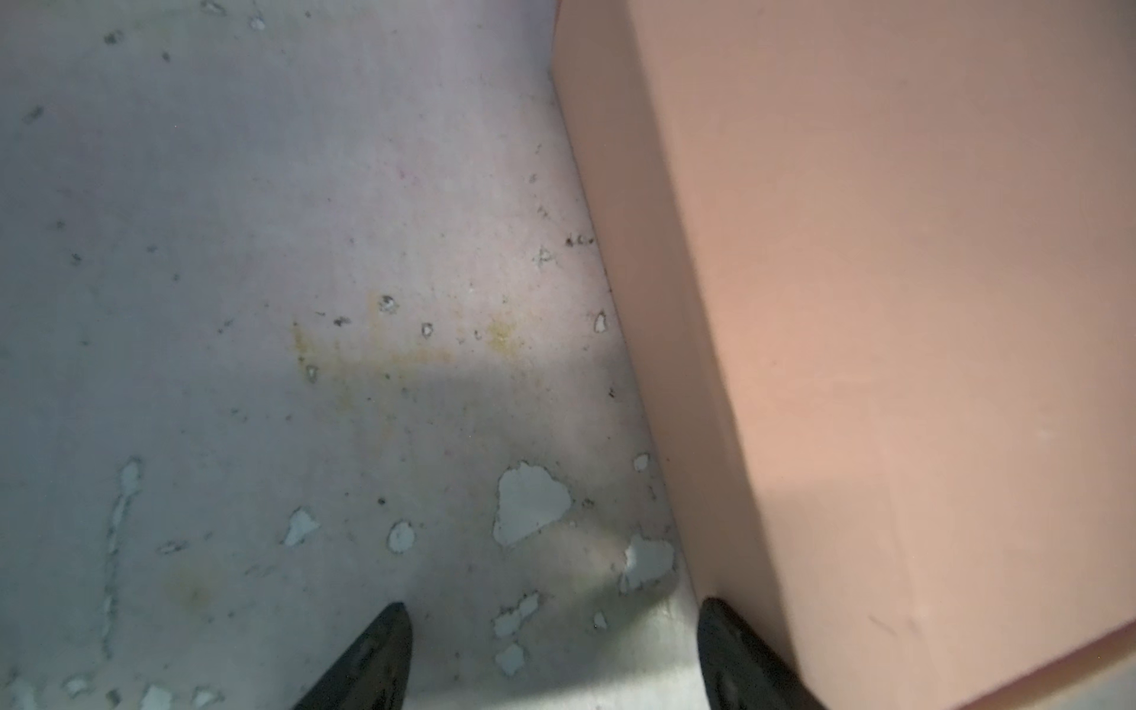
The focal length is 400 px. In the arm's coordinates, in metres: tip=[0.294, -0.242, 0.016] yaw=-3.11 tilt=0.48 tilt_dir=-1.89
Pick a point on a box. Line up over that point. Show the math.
Box: pixel (858, 176)
Going straight down, the gripper lands at: (542, 597)
Error right in the picture ≈ 0.054 m
Error up in the picture ≈ 0.089 m
Picture right, in the arm's axes = (cos(yaw), sin(yaw)) = (cos(-3.11), sin(-3.11)) = (-1.000, -0.032)
Picture up, in the arm's axes = (-sin(yaw), cos(yaw)) = (0.032, -1.000)
Move = error right × picture right + error up × picture up = 0.054 × (-1.000, -0.032) + 0.089 × (0.032, -1.000) = (-0.051, -0.091) m
New position = tip + move = (0.294, -0.242) + (-0.051, -0.091) = (0.243, -0.333) m
Length of the move = √((-0.051)² + (-0.091)²) = 0.104 m
Already lined up (within 0.02 m)? 0.104 ≥ 0.02, so no
